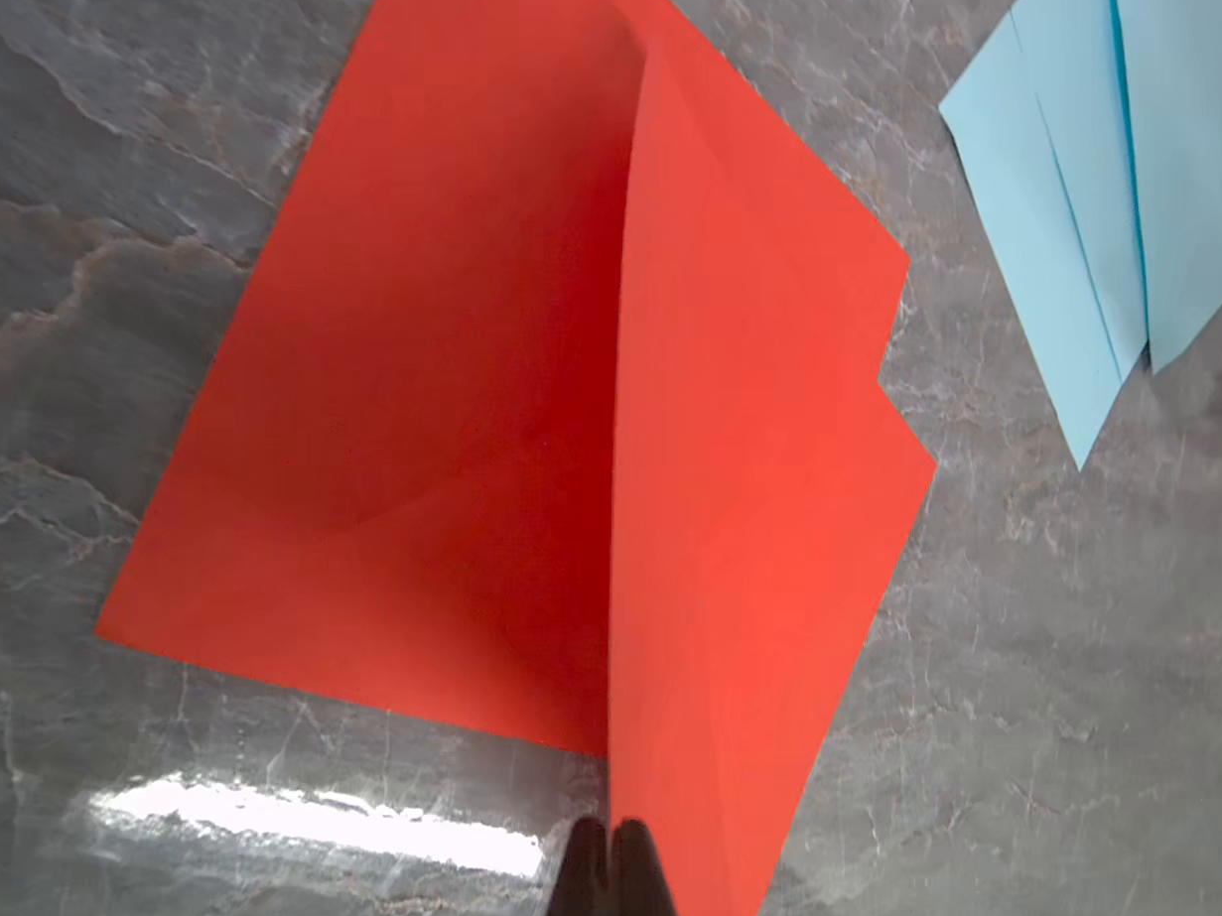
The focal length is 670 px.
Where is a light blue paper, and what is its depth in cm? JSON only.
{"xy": [990, 110], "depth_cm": 27.2}
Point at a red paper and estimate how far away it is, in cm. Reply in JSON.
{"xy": [553, 470], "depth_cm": 17.7}
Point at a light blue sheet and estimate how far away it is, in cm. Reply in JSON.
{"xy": [1062, 11], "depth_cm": 29.6}
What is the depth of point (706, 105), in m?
0.195
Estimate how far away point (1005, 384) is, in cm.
29.4
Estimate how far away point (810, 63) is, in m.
0.217
